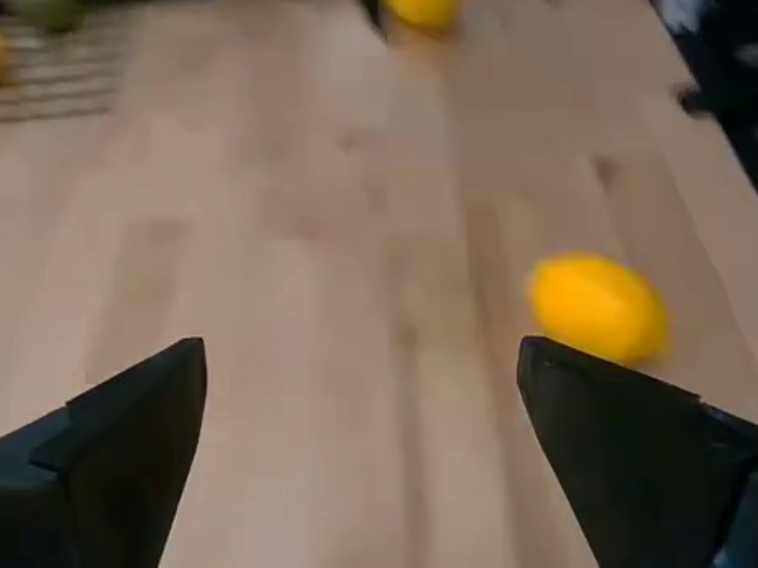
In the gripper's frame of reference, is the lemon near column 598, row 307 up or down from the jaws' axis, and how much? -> 46 mm down
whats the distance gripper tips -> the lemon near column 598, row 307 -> Around 196 mm
